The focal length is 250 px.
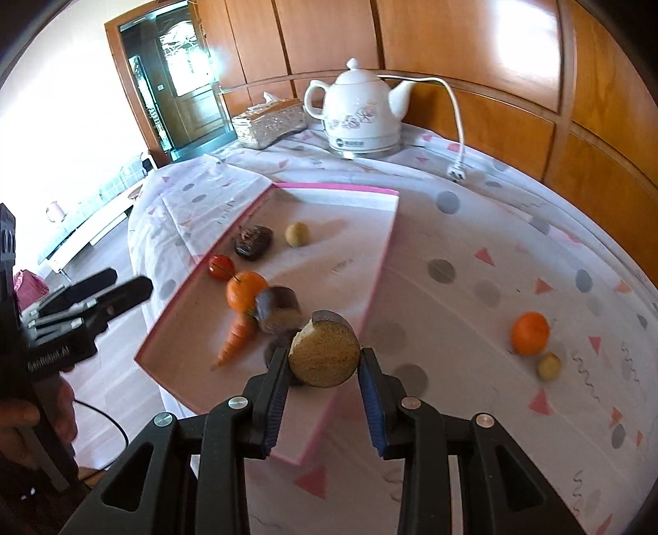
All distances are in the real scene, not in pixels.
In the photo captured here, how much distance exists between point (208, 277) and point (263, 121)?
18.37 inches

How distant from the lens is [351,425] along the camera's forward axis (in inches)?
6.48

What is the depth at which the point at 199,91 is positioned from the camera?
2.857m

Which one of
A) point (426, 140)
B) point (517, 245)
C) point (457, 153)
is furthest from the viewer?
point (426, 140)

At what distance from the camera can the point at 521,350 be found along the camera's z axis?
0.536 ft

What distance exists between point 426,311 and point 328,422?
0.126 metres

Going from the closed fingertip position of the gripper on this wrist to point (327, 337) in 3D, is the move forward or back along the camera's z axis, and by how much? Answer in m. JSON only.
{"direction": "back", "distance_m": 0.020}

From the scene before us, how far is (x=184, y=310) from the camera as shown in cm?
24.3

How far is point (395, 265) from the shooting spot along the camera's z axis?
0.249m

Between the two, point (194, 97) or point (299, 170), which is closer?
point (299, 170)

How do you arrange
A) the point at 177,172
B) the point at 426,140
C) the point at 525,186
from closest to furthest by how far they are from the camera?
the point at 525,186 < the point at 426,140 < the point at 177,172

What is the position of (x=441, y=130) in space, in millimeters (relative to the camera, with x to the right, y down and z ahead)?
(237, -310, 393)

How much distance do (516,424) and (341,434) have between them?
145 mm

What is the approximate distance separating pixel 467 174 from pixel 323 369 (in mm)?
416

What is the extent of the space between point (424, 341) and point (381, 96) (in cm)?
39.9

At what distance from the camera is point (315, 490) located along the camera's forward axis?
0.136 meters

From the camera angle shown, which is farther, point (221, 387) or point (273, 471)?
point (221, 387)

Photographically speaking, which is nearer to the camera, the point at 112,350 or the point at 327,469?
the point at 327,469

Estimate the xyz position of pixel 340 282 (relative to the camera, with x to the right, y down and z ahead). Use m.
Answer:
(0.017, -0.004, 0.244)

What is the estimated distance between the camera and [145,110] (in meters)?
1.540

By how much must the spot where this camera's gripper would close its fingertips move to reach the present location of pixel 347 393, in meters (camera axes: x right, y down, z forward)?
(0.018, 0.044, 0.051)

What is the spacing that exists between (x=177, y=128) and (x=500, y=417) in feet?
15.250

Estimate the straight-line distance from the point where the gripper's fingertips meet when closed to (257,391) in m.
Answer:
0.053

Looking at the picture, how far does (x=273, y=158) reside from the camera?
484 millimetres

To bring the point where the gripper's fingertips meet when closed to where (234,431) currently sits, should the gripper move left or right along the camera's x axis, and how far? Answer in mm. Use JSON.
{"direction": "left", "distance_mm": 27}

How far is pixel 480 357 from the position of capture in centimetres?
17.9

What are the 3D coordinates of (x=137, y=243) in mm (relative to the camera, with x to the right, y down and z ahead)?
(-377, -89, 410)
